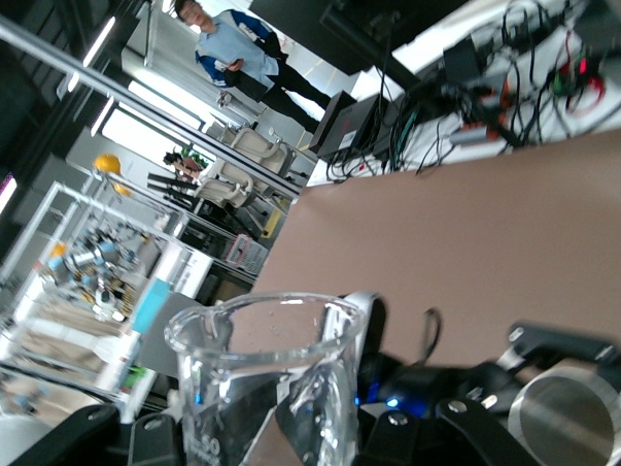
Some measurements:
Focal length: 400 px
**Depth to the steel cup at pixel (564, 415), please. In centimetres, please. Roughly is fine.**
27 centimetres from the camera.

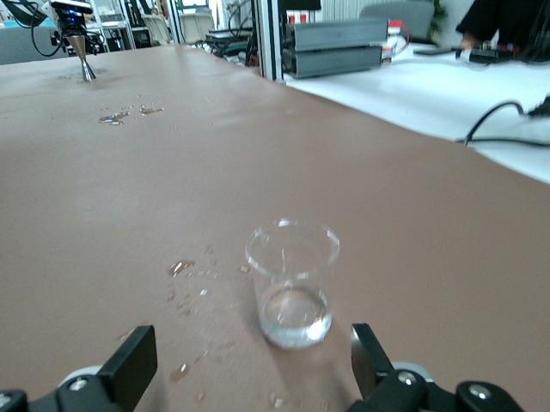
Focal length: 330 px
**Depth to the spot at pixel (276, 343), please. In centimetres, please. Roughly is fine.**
20 centimetres from the camera.

